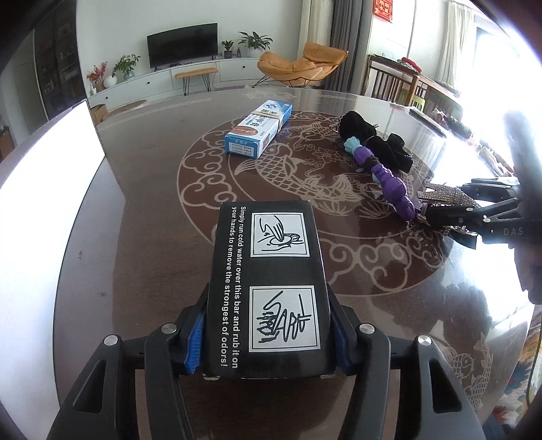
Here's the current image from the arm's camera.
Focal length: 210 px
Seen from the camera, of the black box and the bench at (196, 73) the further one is the bench.
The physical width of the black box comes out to 2 inches.
